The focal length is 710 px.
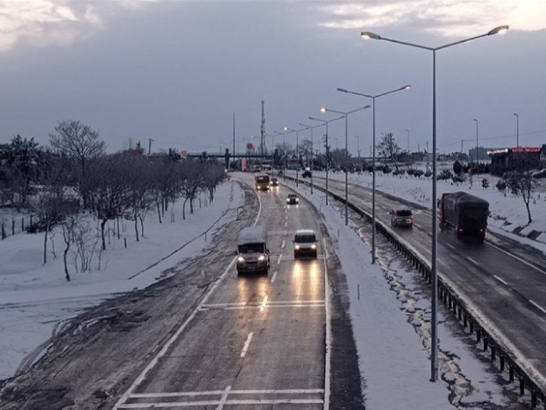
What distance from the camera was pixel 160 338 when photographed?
92.9ft

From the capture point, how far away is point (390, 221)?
230ft

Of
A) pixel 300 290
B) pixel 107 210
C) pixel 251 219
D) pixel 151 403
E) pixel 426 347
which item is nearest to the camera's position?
pixel 151 403

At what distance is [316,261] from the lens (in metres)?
47.6

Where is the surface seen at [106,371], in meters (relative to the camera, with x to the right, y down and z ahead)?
(-5.66, 5.63, 24.12)

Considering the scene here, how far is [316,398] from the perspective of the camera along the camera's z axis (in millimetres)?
20415

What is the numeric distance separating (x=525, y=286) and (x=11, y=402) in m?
25.3

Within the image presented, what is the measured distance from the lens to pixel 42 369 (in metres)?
25.3

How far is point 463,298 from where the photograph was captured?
3341 cm

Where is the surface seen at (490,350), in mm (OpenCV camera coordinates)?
(7452, 4959, 24426)

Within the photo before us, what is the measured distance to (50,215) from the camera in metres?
57.1

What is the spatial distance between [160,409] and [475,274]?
978 inches

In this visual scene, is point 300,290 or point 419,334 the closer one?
point 419,334

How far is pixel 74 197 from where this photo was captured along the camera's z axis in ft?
236

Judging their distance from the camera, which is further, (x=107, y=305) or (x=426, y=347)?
(x=107, y=305)

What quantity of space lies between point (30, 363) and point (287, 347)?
9.60 meters

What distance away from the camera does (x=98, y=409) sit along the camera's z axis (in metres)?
20.1

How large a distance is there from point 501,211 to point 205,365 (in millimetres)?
50642

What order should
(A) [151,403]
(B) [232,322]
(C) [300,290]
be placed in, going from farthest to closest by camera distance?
1. (C) [300,290]
2. (B) [232,322]
3. (A) [151,403]

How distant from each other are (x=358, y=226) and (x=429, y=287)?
31.0 metres

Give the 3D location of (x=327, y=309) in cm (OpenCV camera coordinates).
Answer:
(249, 474, 3239)

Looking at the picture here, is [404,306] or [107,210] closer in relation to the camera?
[404,306]

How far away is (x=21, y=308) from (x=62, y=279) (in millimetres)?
6887
